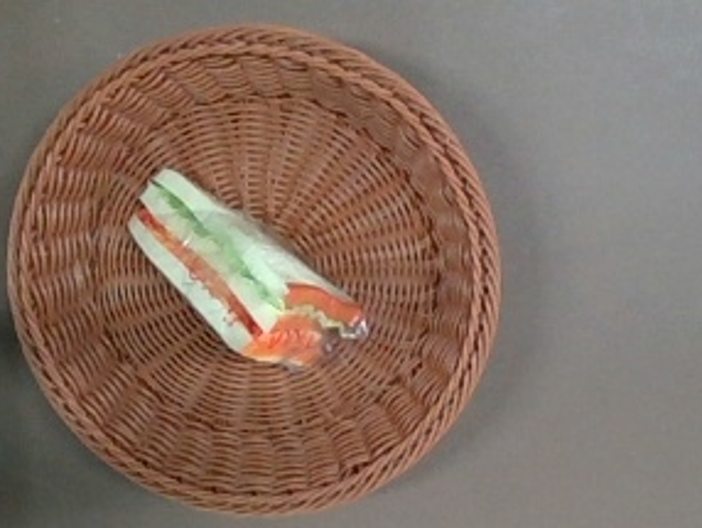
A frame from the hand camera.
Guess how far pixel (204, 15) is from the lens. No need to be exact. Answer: approximately 24 in
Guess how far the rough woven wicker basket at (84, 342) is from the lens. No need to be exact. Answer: approximately 24 in
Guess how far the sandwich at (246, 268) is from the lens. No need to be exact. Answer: approximately 20 in
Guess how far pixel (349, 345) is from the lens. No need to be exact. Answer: approximately 24 in
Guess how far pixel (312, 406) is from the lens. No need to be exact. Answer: approximately 24 in
